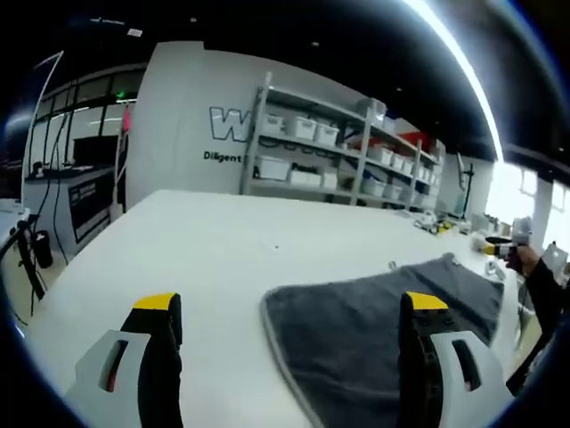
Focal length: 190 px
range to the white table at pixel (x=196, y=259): 33 cm
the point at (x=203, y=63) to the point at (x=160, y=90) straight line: 70 cm
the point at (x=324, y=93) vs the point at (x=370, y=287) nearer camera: The point at (x=370, y=287)
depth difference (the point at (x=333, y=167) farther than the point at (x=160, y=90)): 137 cm
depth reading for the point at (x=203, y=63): 182 cm
